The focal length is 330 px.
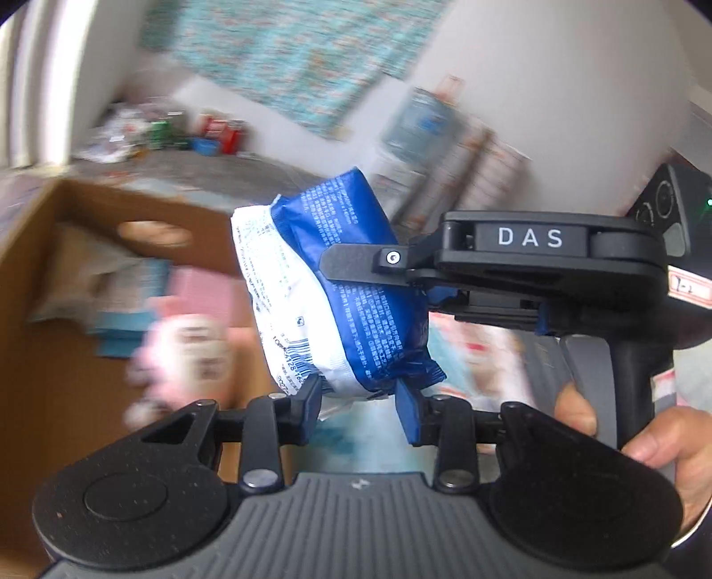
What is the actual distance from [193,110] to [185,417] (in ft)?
6.320

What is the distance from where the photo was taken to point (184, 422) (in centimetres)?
8.3

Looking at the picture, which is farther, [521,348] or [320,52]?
[320,52]

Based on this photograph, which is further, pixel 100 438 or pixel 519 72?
pixel 519 72

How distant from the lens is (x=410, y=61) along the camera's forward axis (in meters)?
1.380

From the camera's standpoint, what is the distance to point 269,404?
9.6 cm

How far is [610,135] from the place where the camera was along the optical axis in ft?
5.539

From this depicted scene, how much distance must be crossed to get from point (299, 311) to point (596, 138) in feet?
8.638

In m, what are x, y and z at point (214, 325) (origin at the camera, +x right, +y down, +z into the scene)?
(-0.131, 0.017, 0.280)

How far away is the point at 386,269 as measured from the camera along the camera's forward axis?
11.8cm

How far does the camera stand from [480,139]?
1612 millimetres

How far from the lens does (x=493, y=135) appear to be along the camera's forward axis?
162.5 centimetres

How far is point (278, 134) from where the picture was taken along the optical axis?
1.632 meters

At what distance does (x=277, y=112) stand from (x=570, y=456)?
188.2 centimetres

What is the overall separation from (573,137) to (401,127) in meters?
1.293

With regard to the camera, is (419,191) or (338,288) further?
(419,191)

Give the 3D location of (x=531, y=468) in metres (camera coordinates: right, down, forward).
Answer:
(0.038, 0.036, 0.060)

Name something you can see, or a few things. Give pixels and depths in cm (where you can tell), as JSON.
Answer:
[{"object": "teal floral wall cloth", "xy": [285, 58], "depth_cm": 129.3}, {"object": "brown cardboard box", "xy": [54, 356]}, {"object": "blue-and-white printed pack", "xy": [338, 294], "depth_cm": 13.4}]
